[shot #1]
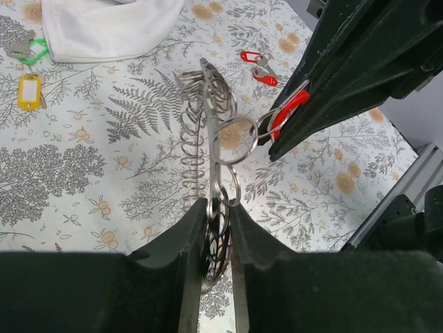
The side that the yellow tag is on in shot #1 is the left.
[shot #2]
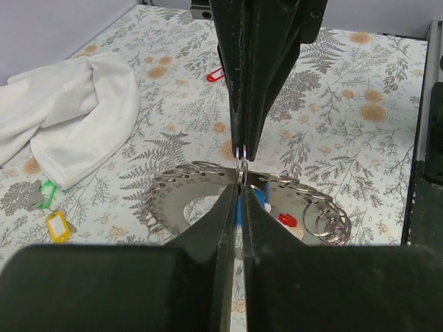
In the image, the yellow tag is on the left.
